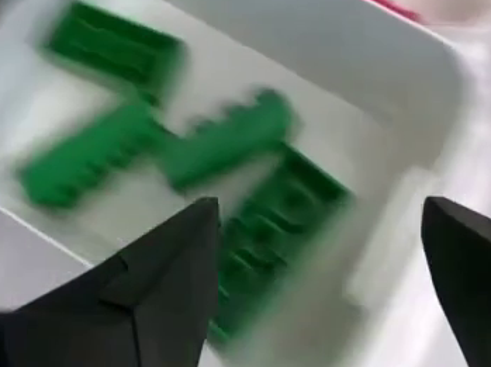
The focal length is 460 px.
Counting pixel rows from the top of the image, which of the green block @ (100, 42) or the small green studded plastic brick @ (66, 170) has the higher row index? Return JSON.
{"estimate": "the small green studded plastic brick"}
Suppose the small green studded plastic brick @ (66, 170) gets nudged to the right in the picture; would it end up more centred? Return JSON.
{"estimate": "yes"}
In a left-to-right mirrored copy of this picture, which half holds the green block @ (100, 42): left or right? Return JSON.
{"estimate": "right"}
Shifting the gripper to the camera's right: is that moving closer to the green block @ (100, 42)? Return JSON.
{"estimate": "no"}
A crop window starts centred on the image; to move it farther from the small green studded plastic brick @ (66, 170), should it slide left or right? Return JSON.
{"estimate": "right"}
